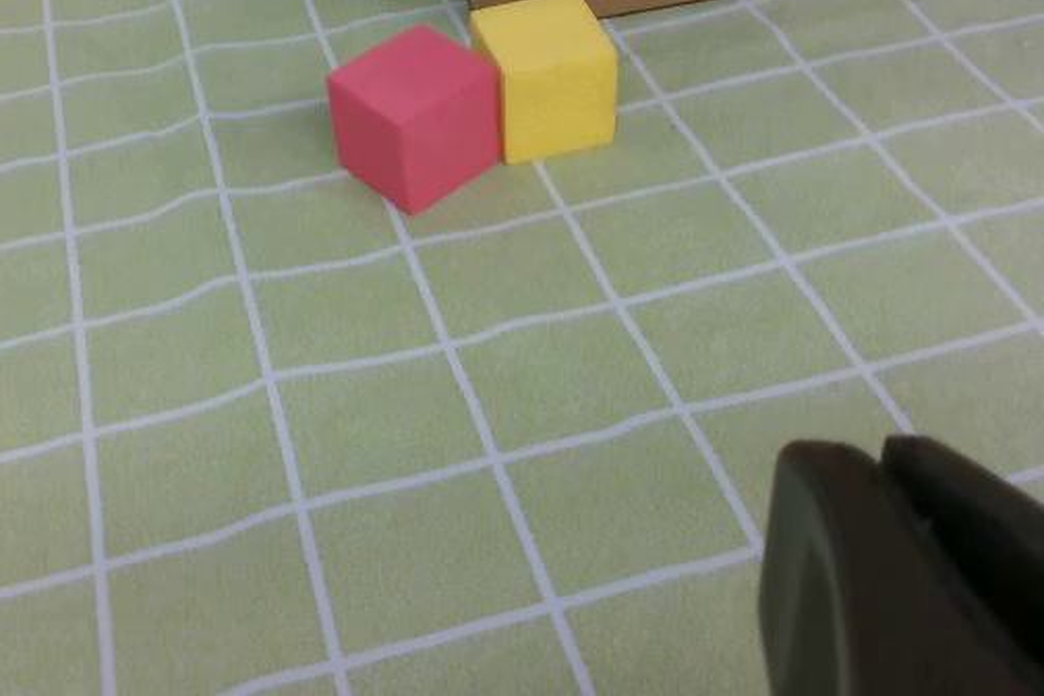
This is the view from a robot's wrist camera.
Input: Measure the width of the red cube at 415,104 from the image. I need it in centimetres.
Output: Approximately 5.8 centimetres
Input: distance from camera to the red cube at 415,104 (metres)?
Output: Approximately 0.361 metres
